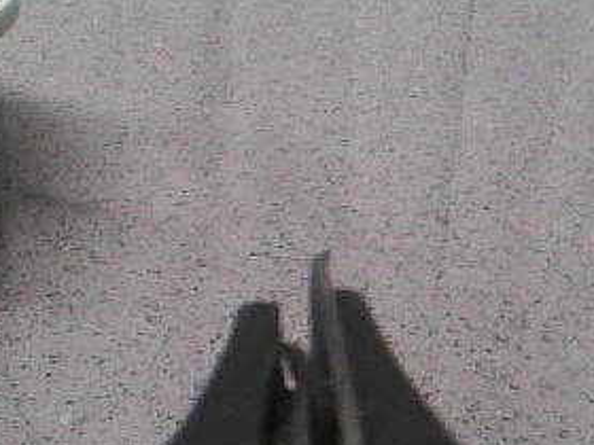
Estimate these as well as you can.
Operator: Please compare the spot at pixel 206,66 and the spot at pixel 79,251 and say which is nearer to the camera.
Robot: The spot at pixel 79,251.
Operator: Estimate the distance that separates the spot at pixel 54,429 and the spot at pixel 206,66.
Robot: 28.9 centimeters.
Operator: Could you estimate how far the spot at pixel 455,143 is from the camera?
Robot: 54.1 centimeters.
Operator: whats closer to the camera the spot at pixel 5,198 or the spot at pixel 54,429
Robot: The spot at pixel 54,429.
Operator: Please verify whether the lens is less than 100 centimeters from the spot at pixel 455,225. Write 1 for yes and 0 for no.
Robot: 1
